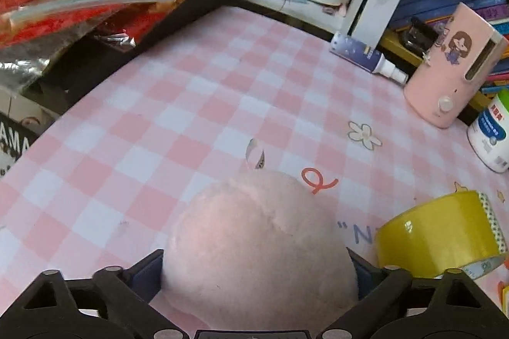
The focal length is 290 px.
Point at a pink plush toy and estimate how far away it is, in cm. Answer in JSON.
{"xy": [259, 245], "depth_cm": 10.3}
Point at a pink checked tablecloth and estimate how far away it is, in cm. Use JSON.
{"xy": [175, 102], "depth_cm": 23.6}
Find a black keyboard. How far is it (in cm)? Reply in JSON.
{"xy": [93, 66], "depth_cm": 22.1}
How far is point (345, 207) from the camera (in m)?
0.214
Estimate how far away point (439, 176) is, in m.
0.272
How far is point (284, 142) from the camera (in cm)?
23.8
